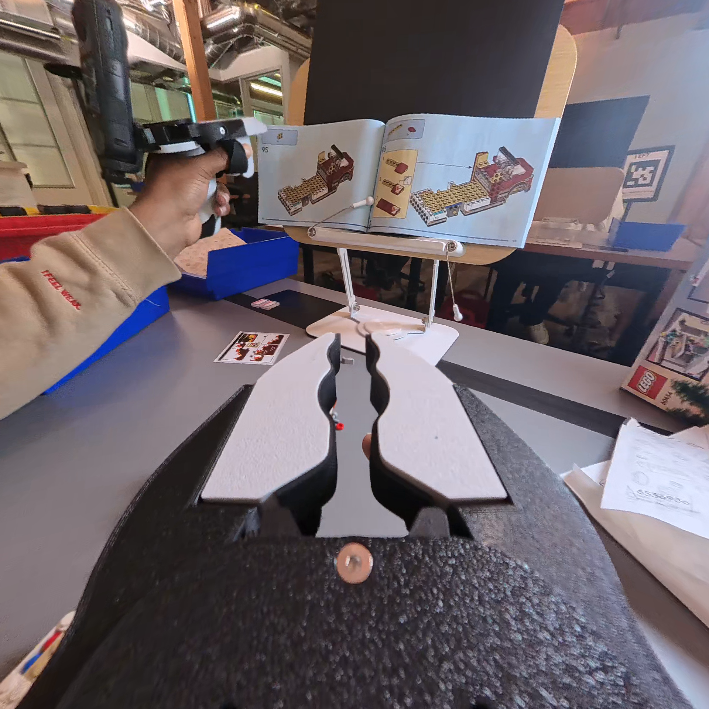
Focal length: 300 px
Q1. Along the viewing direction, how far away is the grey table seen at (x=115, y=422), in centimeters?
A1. Approximately 30.5 cm

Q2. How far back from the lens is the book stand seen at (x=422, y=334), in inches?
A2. Approximately 19.6 in

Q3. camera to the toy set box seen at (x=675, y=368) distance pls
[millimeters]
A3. Approximately 325 mm

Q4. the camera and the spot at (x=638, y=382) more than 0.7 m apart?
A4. No

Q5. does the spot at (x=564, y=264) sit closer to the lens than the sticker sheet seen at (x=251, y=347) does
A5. No

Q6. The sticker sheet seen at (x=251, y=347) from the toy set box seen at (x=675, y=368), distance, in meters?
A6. Approximately 0.522 m

